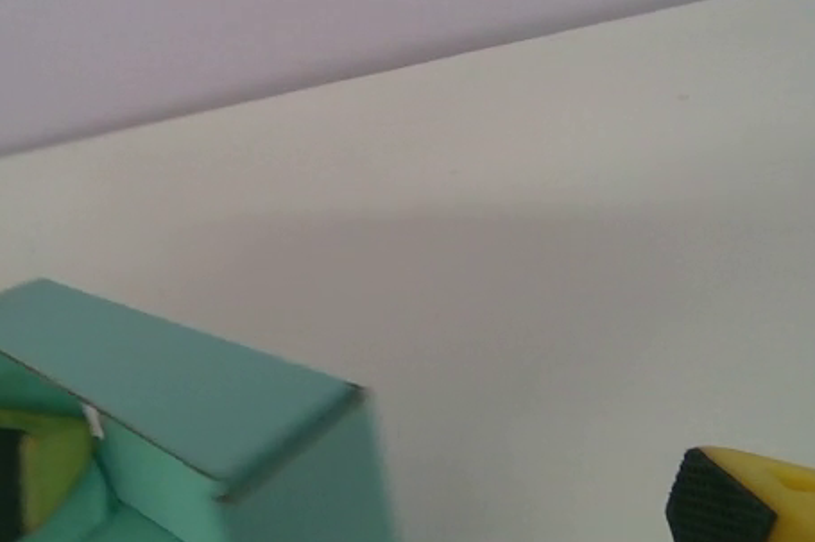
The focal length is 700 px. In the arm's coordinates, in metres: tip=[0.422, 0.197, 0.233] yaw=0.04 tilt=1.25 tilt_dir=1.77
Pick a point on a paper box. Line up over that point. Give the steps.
Paper box: at (205, 421)
Where the gripper would land: below the picture
Error right in the picture ≈ -0.048 m
Error up in the picture ≈ 0.040 m
Picture right, in the arm's axes = (cos(yaw), sin(yaw)) = (cos(0.04), sin(0.04)) = (0.999, 0.040)
Picture up, in the arm's axes = (-sin(yaw), cos(yaw)) = (-0.040, 0.999)
Move = error right × picture right + error up × picture up = -0.048 × (0.999, 0.040) + 0.040 × (-0.040, 0.999) = (-0.050, 0.038) m
Goal = tip + move = (0.422, 0.197) + (-0.050, 0.038) = (0.372, 0.235) m
Length of the move = √((-0.050)² + 0.038²) = 0.063 m
Lined up before the move (within 0.02 m)? 0.063 ≥ 0.02, so no
